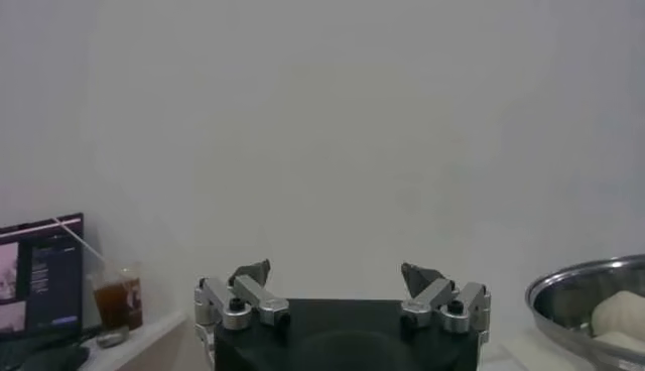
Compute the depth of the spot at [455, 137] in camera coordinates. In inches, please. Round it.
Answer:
26
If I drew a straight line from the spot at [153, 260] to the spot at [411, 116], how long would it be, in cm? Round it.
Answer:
64
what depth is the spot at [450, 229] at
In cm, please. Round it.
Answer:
67
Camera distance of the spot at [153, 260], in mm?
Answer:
743
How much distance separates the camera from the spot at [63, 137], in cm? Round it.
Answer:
77
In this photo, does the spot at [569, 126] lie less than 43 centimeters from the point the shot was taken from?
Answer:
no
